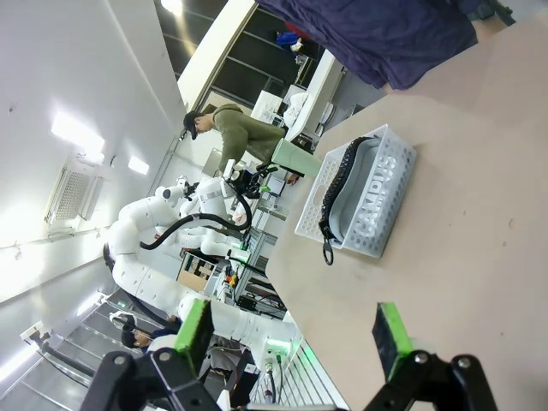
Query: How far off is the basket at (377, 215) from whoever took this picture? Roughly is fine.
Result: about 0.5 metres
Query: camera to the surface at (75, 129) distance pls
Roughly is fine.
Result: about 2.1 metres
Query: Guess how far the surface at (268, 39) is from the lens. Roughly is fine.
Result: about 5.4 metres
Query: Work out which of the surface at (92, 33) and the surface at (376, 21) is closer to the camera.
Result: the surface at (376, 21)
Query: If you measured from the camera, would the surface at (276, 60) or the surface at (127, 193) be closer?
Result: the surface at (127, 193)
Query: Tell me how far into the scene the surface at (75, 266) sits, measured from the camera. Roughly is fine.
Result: about 3.0 metres
